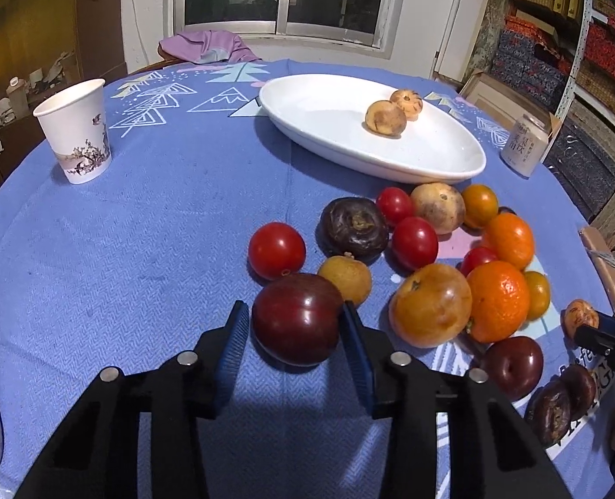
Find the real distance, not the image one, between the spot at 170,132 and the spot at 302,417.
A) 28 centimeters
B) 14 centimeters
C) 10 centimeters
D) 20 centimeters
A
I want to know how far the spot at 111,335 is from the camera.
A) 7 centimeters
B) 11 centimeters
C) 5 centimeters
B
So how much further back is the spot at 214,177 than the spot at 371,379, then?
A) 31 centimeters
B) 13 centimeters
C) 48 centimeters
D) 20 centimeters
B
